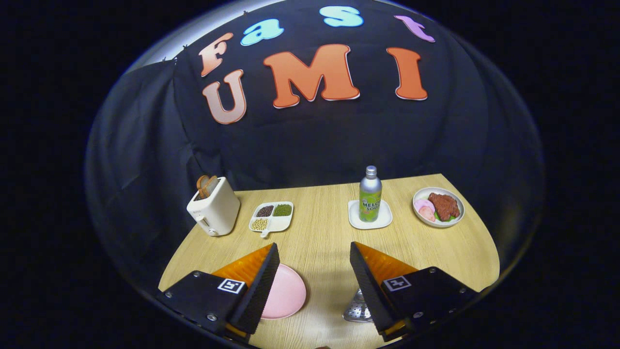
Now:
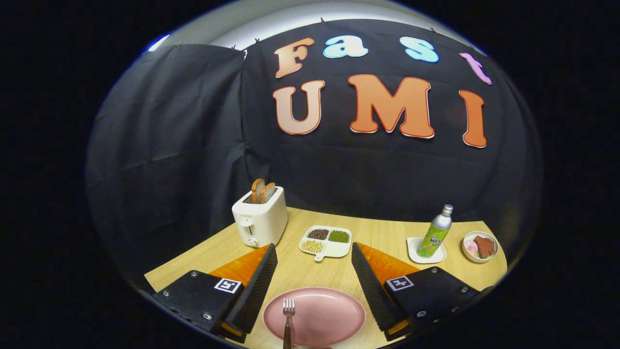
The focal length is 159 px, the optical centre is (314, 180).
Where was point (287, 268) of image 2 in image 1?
[243, 248]
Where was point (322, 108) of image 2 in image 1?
[245, 94]
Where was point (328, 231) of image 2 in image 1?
[273, 207]
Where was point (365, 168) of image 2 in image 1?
[297, 141]
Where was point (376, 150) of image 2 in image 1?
[305, 120]
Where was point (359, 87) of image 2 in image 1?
[274, 66]
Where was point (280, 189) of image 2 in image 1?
[222, 179]
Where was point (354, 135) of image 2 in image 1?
[279, 111]
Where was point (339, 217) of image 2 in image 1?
[285, 191]
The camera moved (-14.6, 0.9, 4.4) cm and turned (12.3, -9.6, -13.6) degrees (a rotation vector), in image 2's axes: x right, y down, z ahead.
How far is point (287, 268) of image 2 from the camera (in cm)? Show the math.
Same point in image 1: (243, 248)
Lens distortion: too large to triangulate
Depth by eye ~ 36.9 cm
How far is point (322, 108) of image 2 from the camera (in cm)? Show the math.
Same point in image 1: (245, 94)
Lens distortion: too large to triangulate
Depth by eye ~ 65.2 cm
